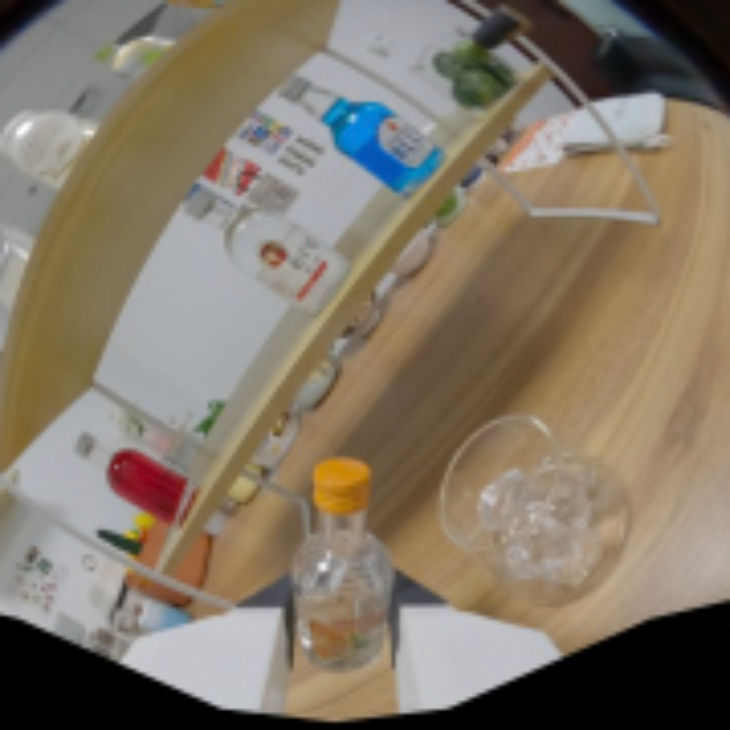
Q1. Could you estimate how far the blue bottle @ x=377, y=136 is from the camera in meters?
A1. Roughly 0.159 m.

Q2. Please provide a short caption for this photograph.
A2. Gripper holding a bottle beside a drinks shelf

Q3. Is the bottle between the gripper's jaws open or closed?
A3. The bottle is closed with a cap.

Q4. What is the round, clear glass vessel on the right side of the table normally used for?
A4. It is normally used for holding and serving drinks.

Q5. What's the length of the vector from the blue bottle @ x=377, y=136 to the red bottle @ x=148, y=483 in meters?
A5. Roughly 0.257 m.

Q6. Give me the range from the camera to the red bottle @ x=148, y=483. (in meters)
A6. Roughly 0.201 m.

